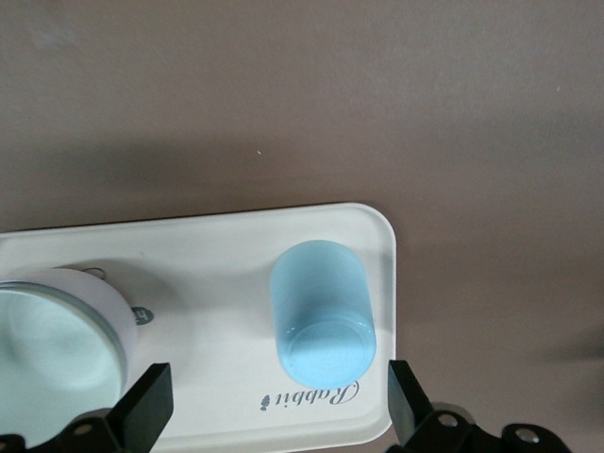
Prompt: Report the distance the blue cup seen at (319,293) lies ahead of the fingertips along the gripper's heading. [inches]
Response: 1.9 inches

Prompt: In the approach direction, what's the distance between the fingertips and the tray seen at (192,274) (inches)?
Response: 4.5 inches

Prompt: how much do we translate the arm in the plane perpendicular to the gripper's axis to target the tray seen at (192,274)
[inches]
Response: left by 3.0 inches, up by 0.8 inches

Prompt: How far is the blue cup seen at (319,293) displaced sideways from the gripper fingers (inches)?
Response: right by 0.7 inches

